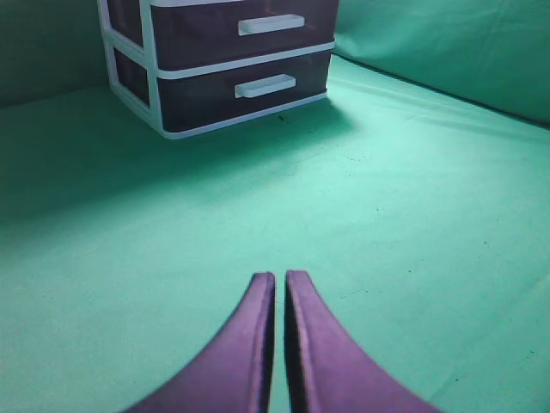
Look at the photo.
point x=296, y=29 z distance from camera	68 centimeters
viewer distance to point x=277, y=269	43 centimeters
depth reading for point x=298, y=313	9 centimeters
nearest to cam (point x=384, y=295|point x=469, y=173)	point x=384, y=295
